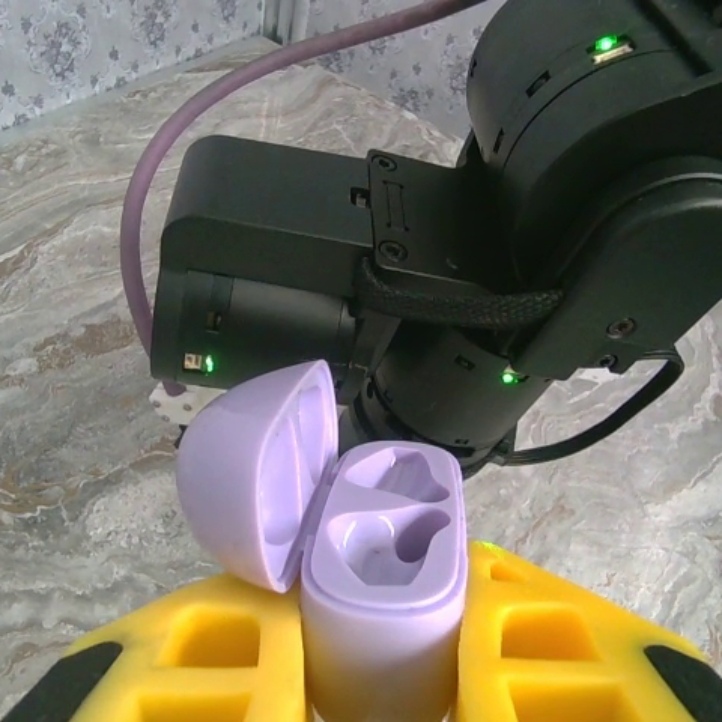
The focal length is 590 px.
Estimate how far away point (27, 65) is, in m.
0.501
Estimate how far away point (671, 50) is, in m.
0.110
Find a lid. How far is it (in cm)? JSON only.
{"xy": [259, 450], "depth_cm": 6.6}
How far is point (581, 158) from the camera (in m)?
0.112
